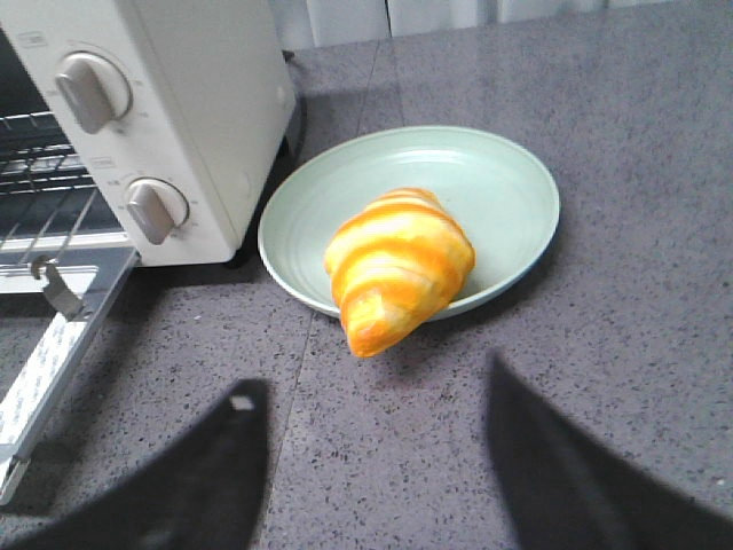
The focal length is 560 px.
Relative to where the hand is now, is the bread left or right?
Right
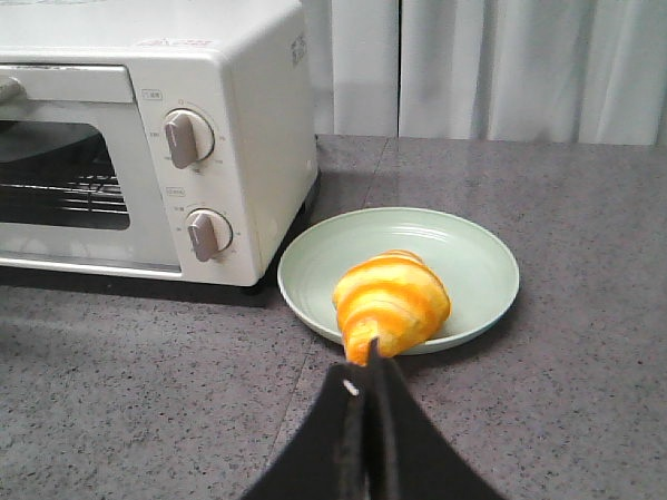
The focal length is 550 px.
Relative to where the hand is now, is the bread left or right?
Right
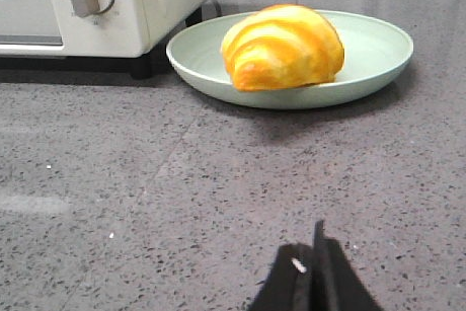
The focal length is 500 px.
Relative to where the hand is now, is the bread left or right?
Left
